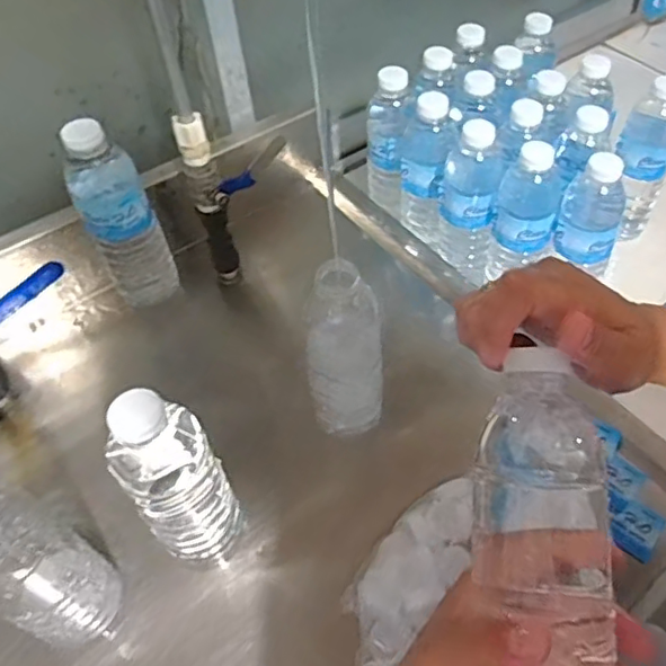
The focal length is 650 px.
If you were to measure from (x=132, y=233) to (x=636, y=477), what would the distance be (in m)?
0.504

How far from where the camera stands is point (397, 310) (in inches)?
29.03

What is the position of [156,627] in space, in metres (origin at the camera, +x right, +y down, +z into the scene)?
(-0.134, 0.226, 0.544)

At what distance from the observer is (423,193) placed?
69.2 centimetres

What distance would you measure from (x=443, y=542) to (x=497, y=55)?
19.74 inches

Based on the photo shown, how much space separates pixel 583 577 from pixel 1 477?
0.512 m

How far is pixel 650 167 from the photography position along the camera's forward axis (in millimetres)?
670

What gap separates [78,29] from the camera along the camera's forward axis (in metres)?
0.703

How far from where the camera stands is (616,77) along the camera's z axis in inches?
39.30

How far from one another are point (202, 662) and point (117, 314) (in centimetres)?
34.8

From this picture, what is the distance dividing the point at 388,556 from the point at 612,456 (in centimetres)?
22.0

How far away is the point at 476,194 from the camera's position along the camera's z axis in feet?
2.064

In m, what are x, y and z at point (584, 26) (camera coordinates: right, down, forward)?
(0.436, -0.532, 1.045)

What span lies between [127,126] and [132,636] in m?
0.504

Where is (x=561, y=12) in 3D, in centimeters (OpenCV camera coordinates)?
(42.5, -59.4, 112.0)

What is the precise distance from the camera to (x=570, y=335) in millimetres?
274

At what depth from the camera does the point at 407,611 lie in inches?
19.46

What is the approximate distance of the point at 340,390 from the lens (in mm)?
529

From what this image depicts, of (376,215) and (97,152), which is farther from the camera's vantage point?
(376,215)
